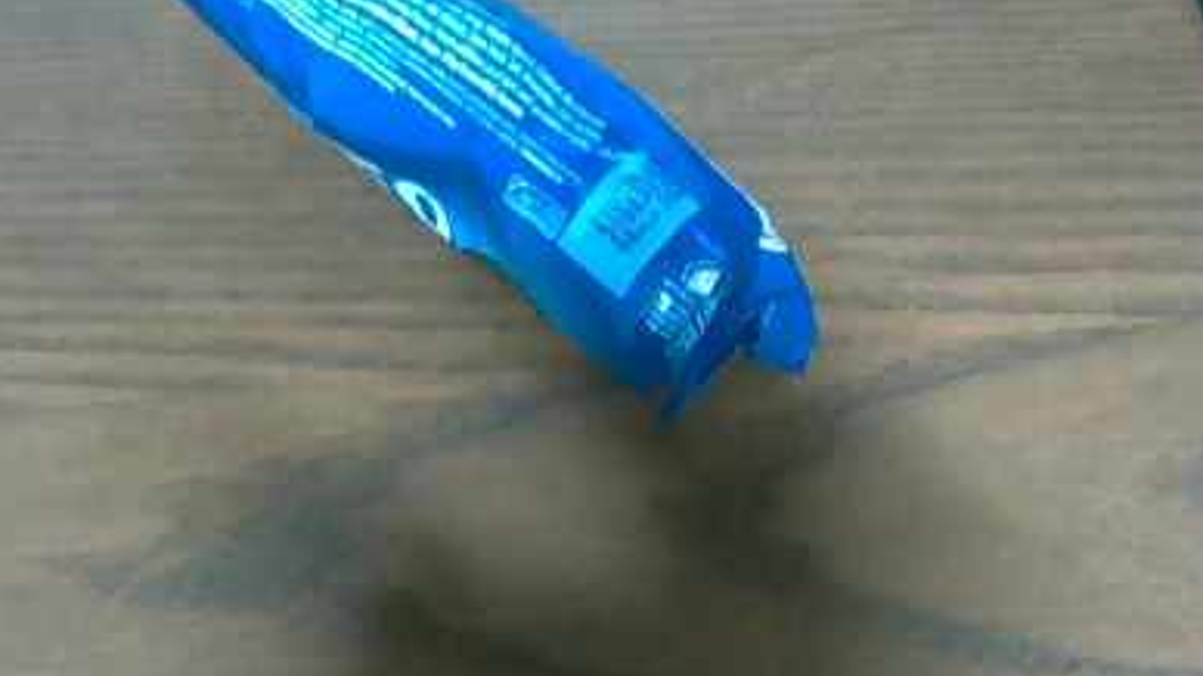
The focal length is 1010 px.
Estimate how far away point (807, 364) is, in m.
0.21
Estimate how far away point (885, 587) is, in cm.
19.7
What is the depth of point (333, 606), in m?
0.20
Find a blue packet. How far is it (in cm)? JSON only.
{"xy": [513, 144], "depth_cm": 19.0}
